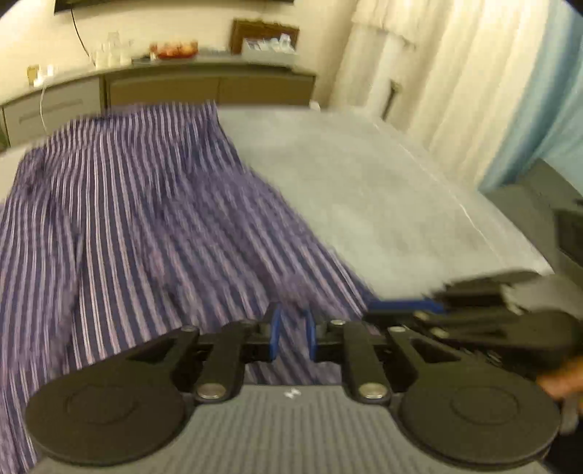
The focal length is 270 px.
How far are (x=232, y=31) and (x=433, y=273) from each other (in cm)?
171.7

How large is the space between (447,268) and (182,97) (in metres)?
1.347

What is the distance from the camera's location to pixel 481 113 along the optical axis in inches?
43.93

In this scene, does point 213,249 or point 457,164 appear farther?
point 457,164

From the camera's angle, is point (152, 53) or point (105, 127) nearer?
point (105, 127)

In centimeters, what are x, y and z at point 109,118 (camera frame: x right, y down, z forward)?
(-30.6, -21.5, 33.8)

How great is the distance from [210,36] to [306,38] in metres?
0.644

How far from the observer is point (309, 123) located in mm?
507

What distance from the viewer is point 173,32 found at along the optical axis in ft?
3.510

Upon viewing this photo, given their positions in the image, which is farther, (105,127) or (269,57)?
(269,57)

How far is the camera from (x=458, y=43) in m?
1.049

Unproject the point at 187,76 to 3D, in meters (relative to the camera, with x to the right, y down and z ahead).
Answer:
(-0.507, -0.823, 1.044)

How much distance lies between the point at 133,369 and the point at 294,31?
1903 millimetres

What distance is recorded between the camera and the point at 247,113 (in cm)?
49.0

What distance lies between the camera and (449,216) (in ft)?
1.207

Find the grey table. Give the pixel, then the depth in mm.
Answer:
(364, 197), 345 mm

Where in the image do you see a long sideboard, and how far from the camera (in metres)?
[182,88], 1.078 metres

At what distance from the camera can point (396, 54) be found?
1.308 m

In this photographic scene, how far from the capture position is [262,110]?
0.520 m
